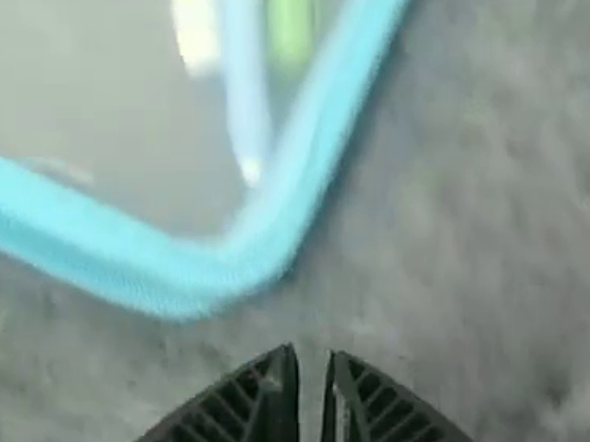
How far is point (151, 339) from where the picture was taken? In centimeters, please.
17.1
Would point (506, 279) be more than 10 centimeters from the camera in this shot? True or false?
true
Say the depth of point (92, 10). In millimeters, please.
201
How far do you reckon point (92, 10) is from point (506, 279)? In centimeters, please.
13.5
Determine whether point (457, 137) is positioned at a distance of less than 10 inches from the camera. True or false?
true
